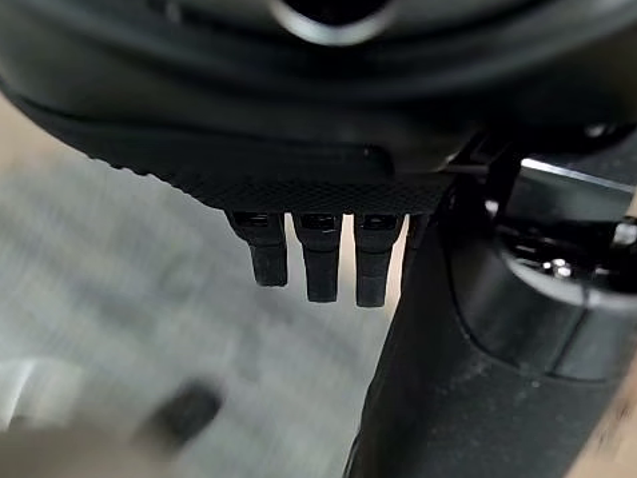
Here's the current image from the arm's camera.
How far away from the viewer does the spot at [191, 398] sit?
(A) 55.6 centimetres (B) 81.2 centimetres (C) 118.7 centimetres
A
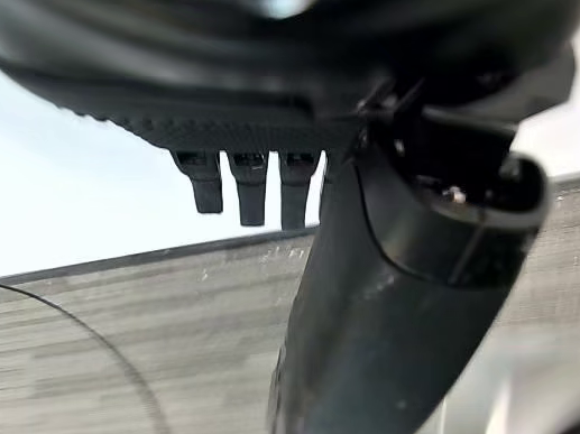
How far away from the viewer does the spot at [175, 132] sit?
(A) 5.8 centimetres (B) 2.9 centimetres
A
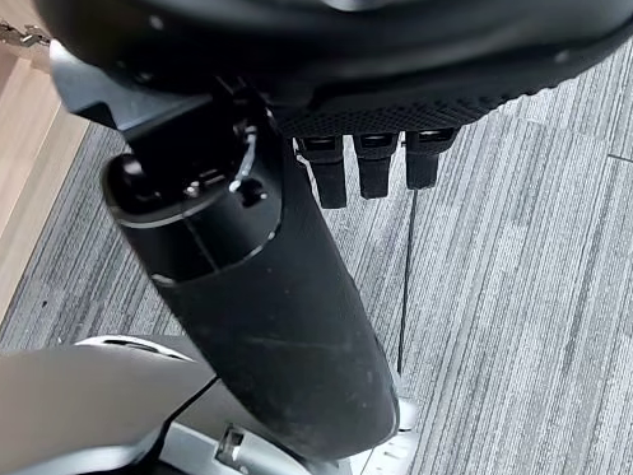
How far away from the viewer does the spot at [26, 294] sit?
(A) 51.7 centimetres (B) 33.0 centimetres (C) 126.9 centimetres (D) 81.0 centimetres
A
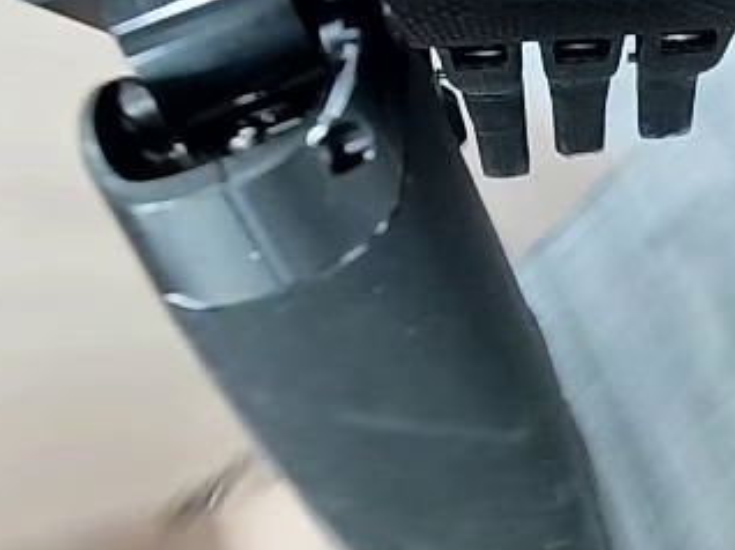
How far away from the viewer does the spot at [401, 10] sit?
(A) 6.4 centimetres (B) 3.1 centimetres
A
